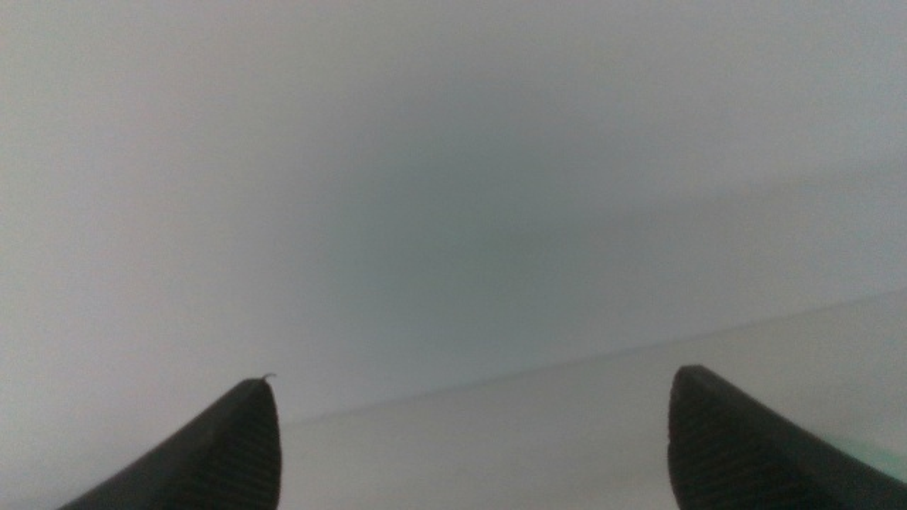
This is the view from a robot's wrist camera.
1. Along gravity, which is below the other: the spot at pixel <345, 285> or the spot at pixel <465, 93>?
The spot at pixel <345, 285> is lower.
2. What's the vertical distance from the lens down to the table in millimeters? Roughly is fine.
The camera is at 430 mm.
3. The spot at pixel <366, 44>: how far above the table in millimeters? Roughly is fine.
It's 362 mm up.
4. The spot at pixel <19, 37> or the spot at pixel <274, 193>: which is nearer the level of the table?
It's the spot at pixel <274, 193>.
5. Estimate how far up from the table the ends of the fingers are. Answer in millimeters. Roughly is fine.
The tips are 350 mm up.
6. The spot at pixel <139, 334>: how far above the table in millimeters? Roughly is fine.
It's 143 mm up.
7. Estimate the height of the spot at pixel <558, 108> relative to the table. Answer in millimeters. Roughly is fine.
Its height is 282 mm.
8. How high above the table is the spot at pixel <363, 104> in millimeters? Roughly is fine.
It's 314 mm up.
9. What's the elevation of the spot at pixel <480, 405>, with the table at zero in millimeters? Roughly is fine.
It's 0 mm up.
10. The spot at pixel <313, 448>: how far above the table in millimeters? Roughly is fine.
Its height is 0 mm.
